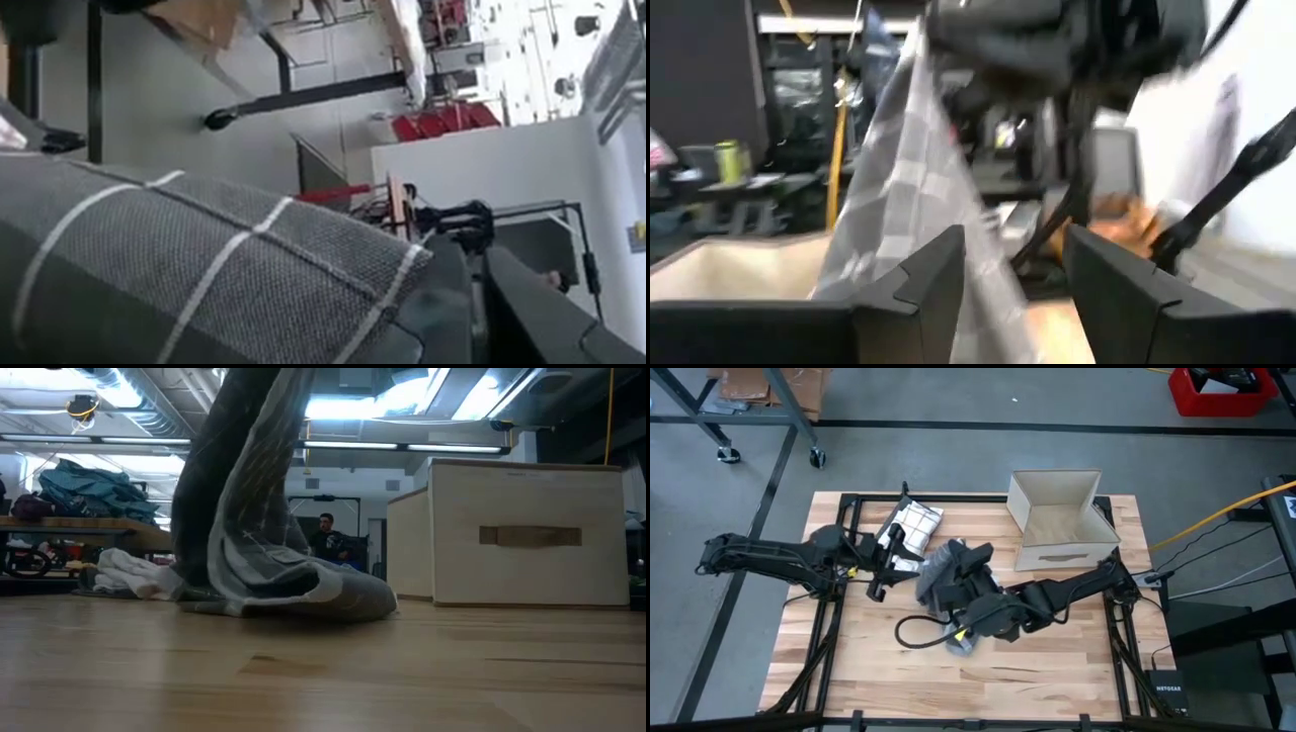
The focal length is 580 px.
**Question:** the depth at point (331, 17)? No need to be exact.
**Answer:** 2.7 m

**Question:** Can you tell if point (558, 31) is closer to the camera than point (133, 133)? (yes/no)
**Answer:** No

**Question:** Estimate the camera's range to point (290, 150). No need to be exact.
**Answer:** 3.9 m

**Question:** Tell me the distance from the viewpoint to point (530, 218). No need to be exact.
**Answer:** 3.7 m

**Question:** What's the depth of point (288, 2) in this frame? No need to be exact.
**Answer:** 2.5 m

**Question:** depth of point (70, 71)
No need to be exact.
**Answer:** 1.9 m

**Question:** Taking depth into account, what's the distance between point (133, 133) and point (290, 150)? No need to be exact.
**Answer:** 1.8 m

